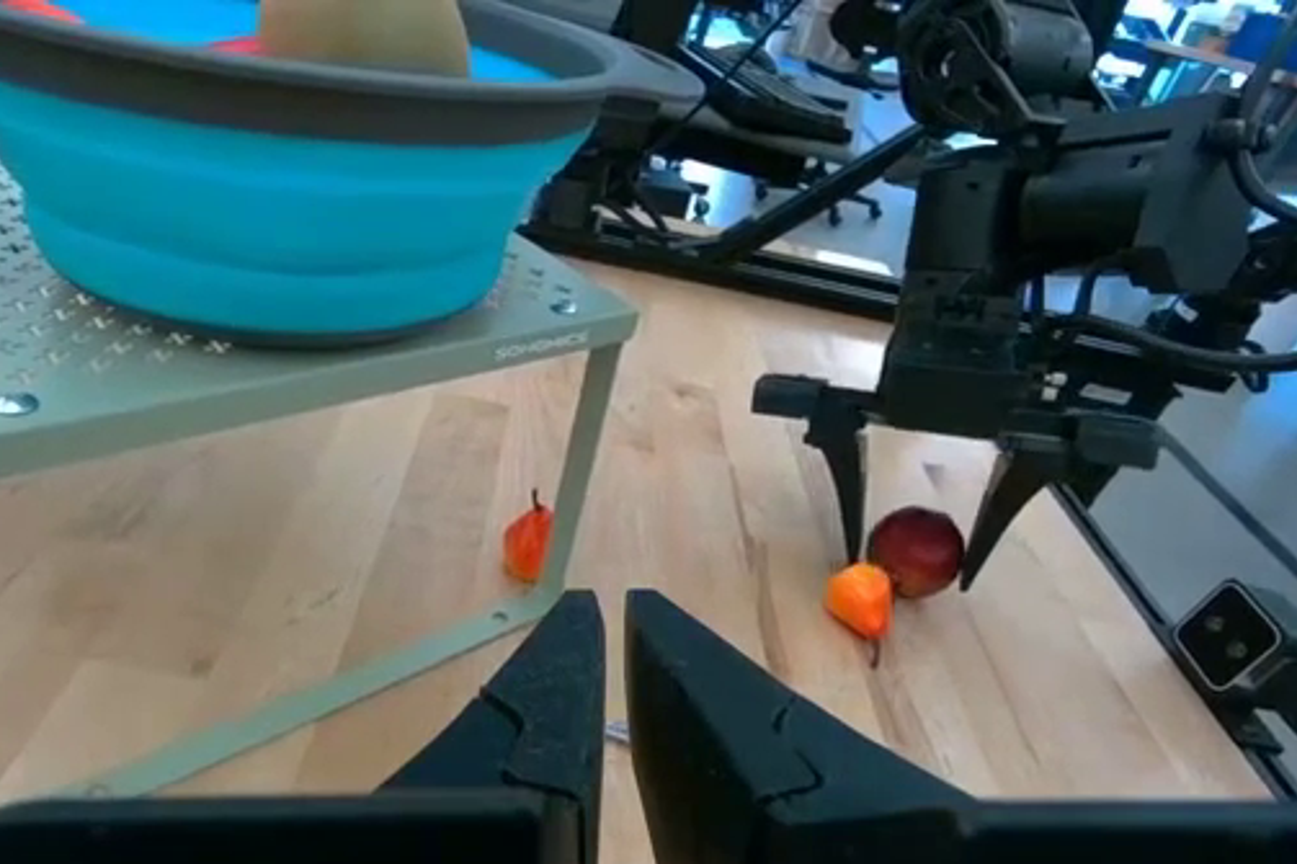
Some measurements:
Operator: Is the breadth of the fruit at column 916, row 542 smaller than 2 cm?
(a) Yes
(b) No
Robot: b
Operator: What's the depth to the pale perforated metal stand at column 11, row 377?
(a) 20 cm
(b) 6 cm
(c) 4 cm
(d) 11 cm
Robot: a
